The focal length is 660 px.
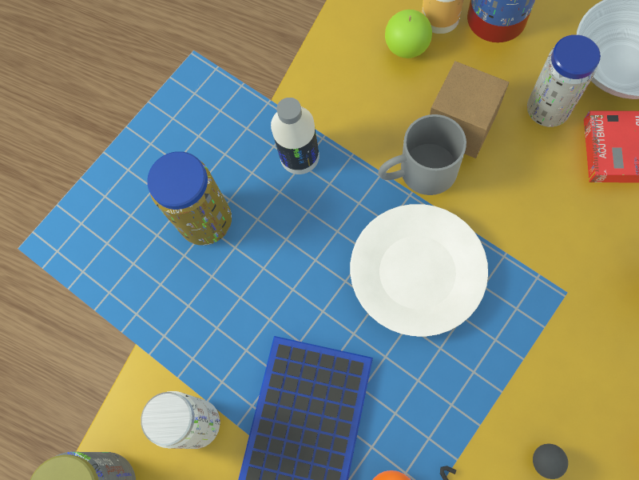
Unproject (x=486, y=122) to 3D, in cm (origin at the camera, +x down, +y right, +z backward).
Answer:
(-15.0, 21.3, -84.8)

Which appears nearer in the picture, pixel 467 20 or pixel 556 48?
pixel 556 48

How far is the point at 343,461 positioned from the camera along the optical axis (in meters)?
0.81

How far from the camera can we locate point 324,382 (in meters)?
0.83

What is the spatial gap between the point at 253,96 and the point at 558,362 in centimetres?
56.0

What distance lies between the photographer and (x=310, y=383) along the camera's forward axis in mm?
833

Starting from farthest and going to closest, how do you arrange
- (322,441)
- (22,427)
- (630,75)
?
(22,427) > (630,75) > (322,441)

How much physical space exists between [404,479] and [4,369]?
4.522 feet

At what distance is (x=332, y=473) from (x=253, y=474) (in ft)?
0.31

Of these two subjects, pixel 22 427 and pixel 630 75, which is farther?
pixel 22 427

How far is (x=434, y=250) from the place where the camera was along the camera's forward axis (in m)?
0.89

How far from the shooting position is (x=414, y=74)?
975 mm

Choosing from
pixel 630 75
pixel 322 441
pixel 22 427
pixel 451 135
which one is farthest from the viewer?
pixel 22 427

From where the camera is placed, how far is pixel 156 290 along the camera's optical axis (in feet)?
2.96

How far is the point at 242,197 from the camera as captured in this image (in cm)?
93.4

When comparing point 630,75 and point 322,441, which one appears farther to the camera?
point 630,75

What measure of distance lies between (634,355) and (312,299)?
0.41 meters

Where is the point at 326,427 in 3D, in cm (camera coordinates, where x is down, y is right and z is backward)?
(23.0, 0.8, -81.5)

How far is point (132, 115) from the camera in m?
1.98

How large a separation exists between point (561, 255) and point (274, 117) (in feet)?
1.37

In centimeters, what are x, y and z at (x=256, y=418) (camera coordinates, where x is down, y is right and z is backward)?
(22.1, -7.8, -82.7)

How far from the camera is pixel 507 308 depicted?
2.825 ft

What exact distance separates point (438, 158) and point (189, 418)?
48.1 centimetres
